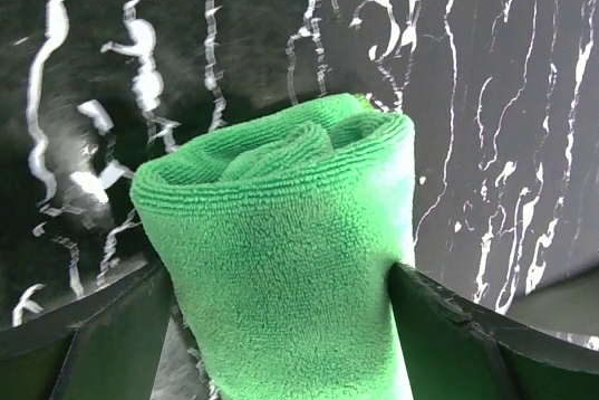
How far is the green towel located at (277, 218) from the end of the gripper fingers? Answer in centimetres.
3.7 cm.
